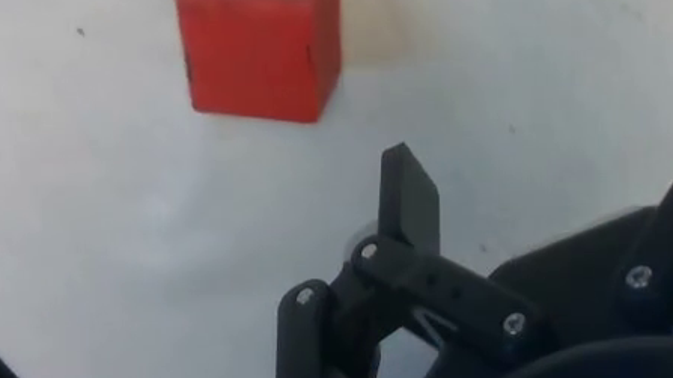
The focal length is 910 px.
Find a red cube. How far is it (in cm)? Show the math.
Pixel: (258, 9)
Endpoints: (179, 26), (338, 39)
Size in the image = sqrt((338 - 179)^2 + (39 - 26)^2) = 160 px
Real size: about 6.3 cm
Depth = focal length * real size / size in the image = 910 * 6.3 / 160 = 35.8 cm
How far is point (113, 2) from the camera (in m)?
0.385
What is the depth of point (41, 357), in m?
0.524
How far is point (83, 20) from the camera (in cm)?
39.2
